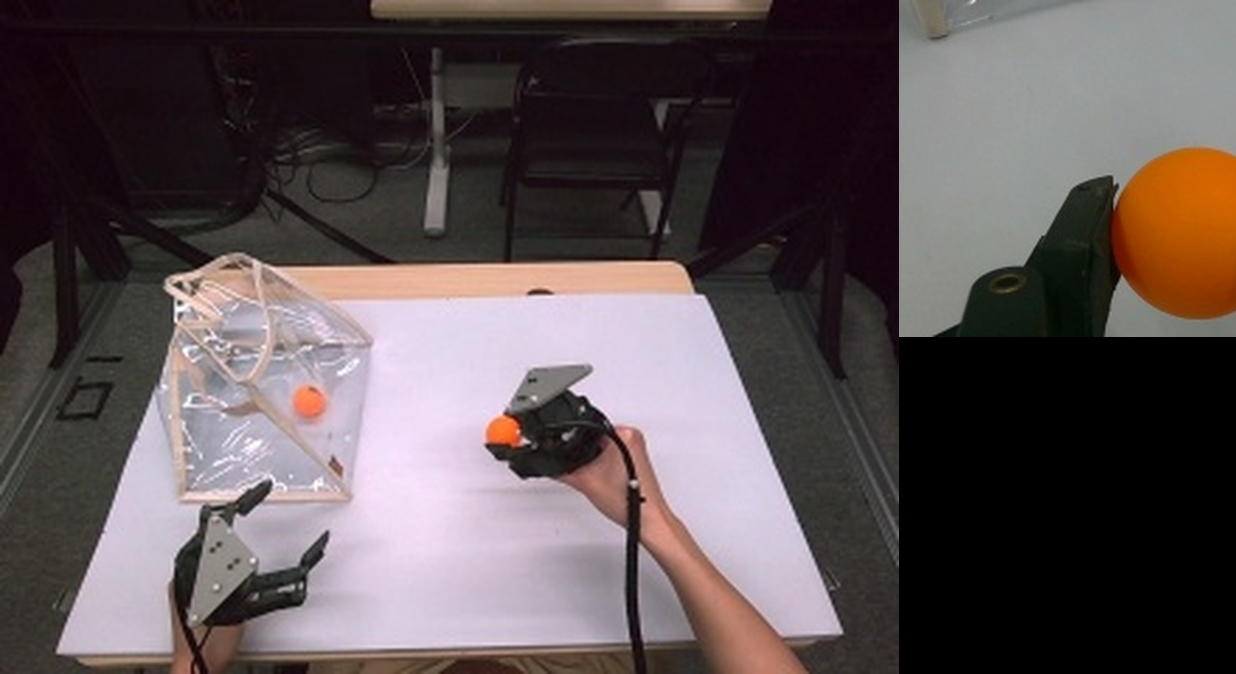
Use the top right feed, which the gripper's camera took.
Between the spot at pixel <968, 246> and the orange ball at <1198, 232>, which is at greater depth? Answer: The spot at pixel <968, 246> lies farther out.
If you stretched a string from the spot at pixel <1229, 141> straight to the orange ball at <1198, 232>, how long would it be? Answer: Roughly 16 cm in a straight line.
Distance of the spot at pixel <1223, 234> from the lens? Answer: Depth: 7 cm.
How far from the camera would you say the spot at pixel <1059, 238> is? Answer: Looks like 7 cm.
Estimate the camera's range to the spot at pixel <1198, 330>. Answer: It's 17 cm away.
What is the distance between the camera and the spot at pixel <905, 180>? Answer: About 21 cm.
